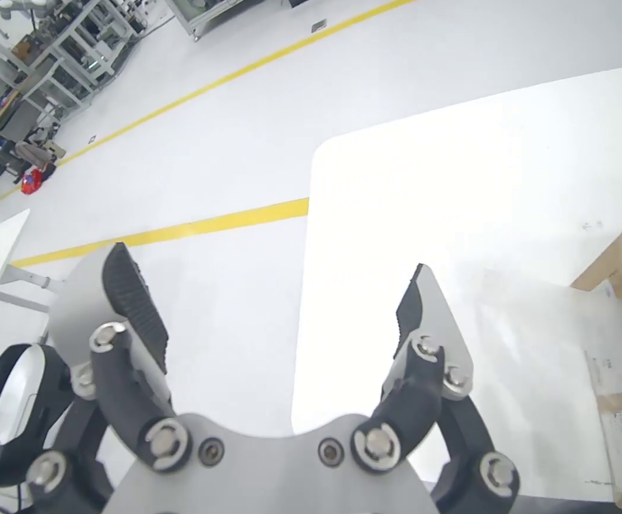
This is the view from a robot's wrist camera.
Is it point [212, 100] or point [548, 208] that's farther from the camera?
Looks like point [212, 100].

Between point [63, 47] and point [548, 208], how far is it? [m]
5.55 metres

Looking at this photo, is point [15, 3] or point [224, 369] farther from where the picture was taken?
Point [15, 3] is further away.

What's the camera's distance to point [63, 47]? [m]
It's about 3.28 metres away.

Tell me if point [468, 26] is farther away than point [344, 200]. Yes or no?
yes

